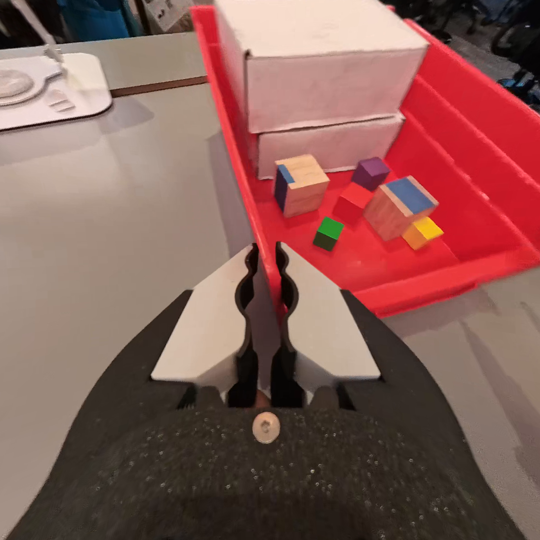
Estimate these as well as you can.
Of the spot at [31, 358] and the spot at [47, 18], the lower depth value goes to the spot at [31, 358].
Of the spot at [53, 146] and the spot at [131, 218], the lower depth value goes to the spot at [131, 218].
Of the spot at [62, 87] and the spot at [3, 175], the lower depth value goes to the spot at [3, 175].
